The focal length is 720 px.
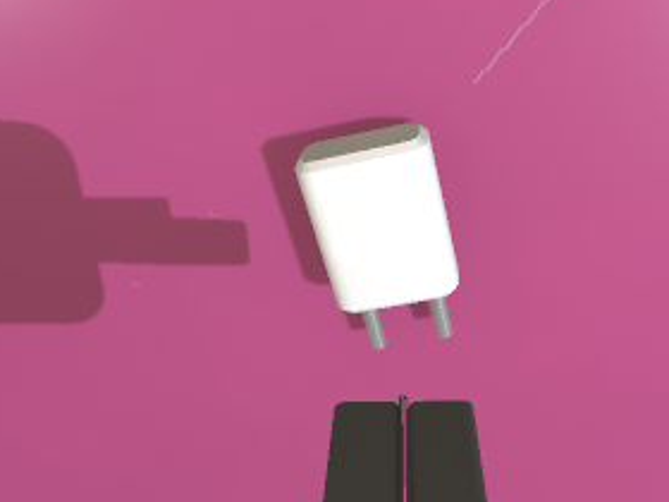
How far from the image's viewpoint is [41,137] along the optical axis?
7.66 inches

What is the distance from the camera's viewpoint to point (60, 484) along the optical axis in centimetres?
25.5

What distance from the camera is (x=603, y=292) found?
0.20 meters

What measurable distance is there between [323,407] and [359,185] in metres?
0.09

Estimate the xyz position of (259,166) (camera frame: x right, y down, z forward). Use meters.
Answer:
(-0.019, -0.022, 0.192)

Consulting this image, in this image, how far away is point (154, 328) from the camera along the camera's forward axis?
0.22 m

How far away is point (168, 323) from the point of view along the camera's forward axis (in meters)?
0.22

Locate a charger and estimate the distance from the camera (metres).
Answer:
(381, 223), 0.176 metres

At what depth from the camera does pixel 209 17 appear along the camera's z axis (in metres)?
0.17

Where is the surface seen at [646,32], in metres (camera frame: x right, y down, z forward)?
(0.074, -0.051, 0.165)

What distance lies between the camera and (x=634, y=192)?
18.4 centimetres

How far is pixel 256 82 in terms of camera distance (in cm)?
18.1
